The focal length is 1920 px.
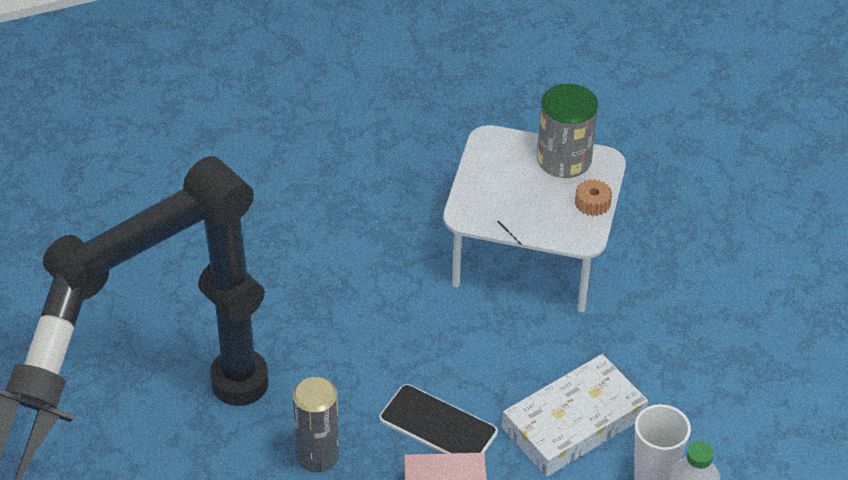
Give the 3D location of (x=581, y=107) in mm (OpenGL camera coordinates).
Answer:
(203, 171, -2478)

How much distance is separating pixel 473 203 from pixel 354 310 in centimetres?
21.6

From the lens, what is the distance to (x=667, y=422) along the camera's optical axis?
2.33 meters

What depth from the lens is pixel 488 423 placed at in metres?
2.43

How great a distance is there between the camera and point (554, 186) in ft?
8.32

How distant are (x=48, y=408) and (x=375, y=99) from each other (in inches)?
30.79

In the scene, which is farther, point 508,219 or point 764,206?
point 764,206

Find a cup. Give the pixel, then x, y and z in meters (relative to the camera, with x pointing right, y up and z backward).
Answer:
[659, 441], at (0.289, -0.247, -2.359)

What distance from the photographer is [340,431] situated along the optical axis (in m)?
2.42

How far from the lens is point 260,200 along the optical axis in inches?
105.80

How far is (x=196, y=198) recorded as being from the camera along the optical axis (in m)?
2.18

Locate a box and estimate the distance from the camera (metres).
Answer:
[573, 414], 2.403 metres

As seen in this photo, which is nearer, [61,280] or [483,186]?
[61,280]

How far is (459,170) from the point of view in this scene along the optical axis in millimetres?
2552

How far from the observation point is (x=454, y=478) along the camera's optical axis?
91.49 inches

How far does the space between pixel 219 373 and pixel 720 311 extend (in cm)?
67.2

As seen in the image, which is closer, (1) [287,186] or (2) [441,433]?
(2) [441,433]

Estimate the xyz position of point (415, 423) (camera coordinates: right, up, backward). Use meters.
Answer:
(-0.011, -0.232, -2.425)

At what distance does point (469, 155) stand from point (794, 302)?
479mm
